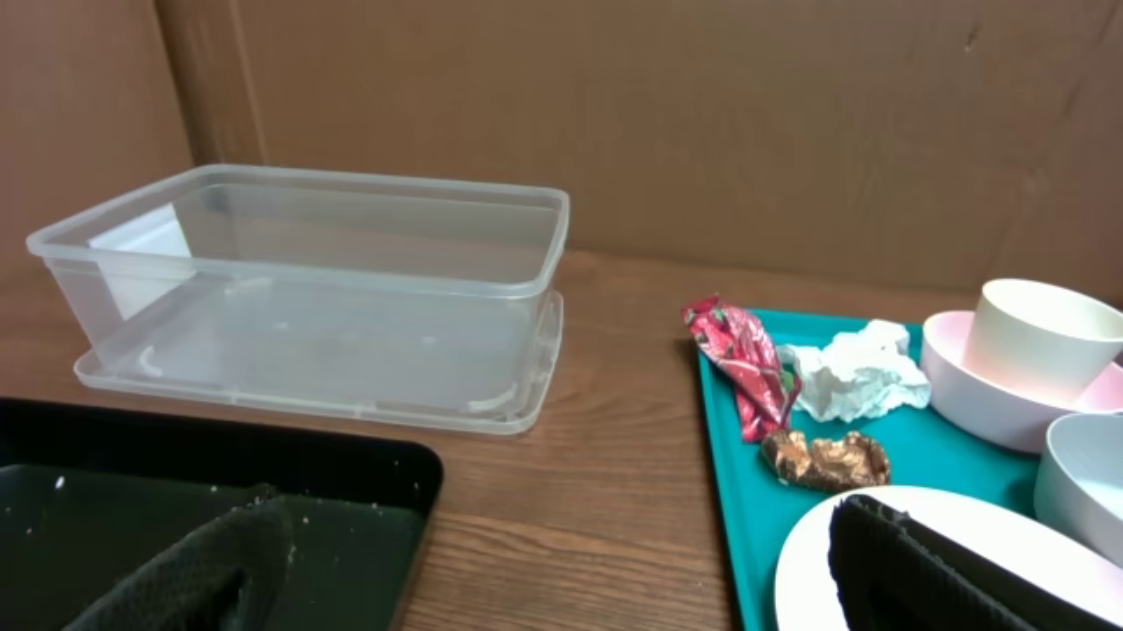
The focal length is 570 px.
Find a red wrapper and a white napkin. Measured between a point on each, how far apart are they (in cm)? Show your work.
Red wrapper: at (727, 330), depth ≈ 43.3 cm
White napkin: at (860, 374), depth ≈ 36.5 cm
Gap in the image plane ≈ 7.2 cm
Depth gap = 43.3 - 36.5 = 6.8 cm
Total distance = √(gap in the image plane² + depth gap²) = √(7.2² + 6.8²) = 9.9 cm
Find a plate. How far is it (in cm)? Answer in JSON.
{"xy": [992, 531], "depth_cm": 28.1}
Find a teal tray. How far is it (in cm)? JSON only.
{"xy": [941, 458], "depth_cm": 35.5}
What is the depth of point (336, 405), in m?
0.368
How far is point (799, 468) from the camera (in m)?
0.320
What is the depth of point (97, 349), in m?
0.371
